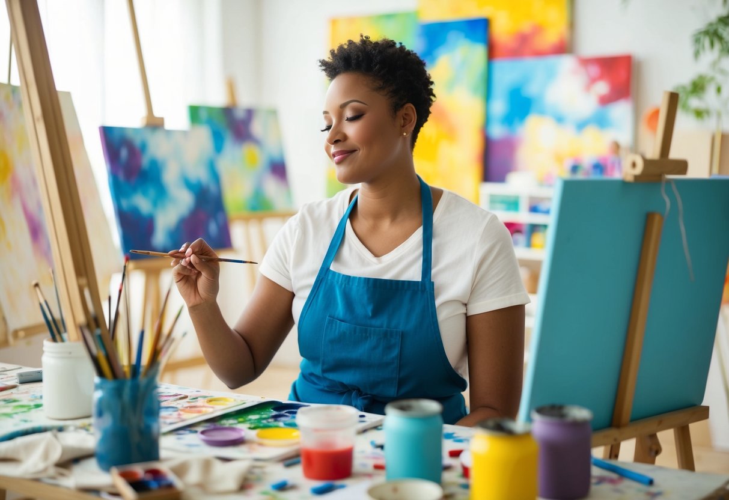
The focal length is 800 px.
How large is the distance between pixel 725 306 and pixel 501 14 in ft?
6.21

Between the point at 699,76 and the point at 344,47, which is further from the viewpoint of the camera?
the point at 699,76

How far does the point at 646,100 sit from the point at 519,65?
68 cm

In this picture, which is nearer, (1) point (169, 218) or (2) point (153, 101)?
(1) point (169, 218)

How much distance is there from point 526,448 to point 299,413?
0.37 meters

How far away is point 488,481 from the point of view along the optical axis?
1.06 meters

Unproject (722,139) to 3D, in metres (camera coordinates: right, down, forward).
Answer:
(1.63, -0.50, 3.64)

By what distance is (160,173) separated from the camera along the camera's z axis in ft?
11.7

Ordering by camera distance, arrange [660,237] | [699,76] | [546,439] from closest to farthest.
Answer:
[546,439] < [660,237] < [699,76]

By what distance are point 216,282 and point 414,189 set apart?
21.4 inches

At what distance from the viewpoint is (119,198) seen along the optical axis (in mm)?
3354

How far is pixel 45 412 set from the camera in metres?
1.50

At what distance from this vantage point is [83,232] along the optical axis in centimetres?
146

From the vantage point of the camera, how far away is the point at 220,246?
386 cm

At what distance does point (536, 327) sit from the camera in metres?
1.24

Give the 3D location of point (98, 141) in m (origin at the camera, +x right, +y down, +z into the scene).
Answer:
(-1.33, -0.54, 4.00)

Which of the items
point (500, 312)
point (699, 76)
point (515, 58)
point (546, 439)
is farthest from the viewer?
point (515, 58)

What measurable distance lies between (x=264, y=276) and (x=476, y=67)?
8.73ft

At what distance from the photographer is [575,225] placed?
1.27m

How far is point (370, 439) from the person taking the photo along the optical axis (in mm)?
1409

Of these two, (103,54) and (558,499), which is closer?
(558,499)

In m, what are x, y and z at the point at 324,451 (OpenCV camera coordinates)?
(-0.06, 0.30, 1.20)

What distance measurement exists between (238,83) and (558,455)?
4324 millimetres
